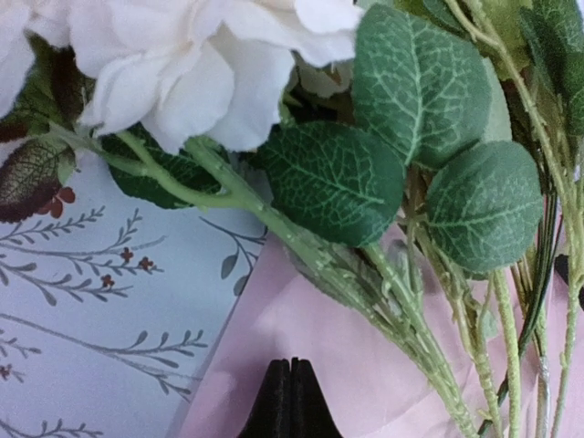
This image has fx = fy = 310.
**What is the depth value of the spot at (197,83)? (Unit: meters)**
Around 0.051 meters.

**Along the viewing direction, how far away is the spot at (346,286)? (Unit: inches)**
Maybe 3.3 inches.

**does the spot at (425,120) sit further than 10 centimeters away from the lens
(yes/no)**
No

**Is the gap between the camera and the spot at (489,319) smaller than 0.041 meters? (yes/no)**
No

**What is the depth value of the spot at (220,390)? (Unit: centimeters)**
8.6 centimeters or so.

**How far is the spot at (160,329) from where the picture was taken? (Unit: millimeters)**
Roughly 85 millimeters from the viewpoint.

